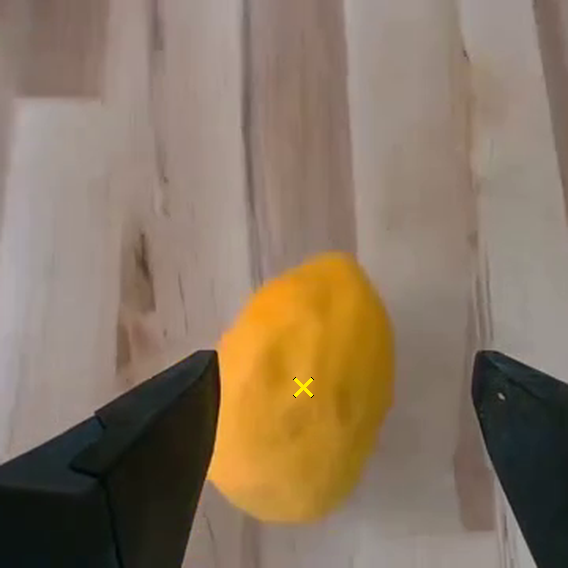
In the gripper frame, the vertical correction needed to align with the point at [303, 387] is 1.3 centimeters down.
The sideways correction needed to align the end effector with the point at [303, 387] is 1.1 centimeters to the left.
